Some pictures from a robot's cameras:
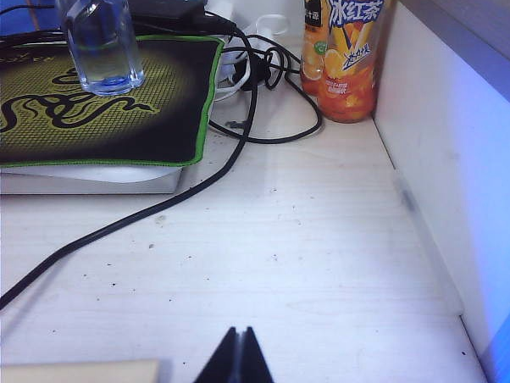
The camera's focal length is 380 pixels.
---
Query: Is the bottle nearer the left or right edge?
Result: left
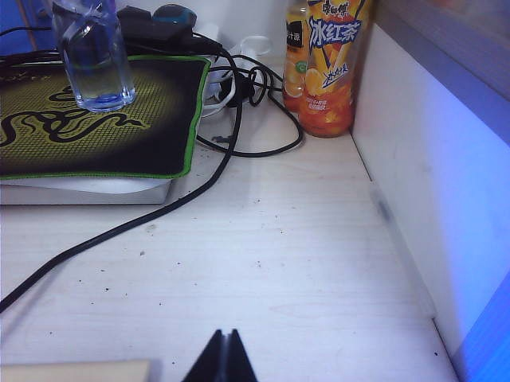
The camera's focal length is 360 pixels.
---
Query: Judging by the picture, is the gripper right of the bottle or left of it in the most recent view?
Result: right
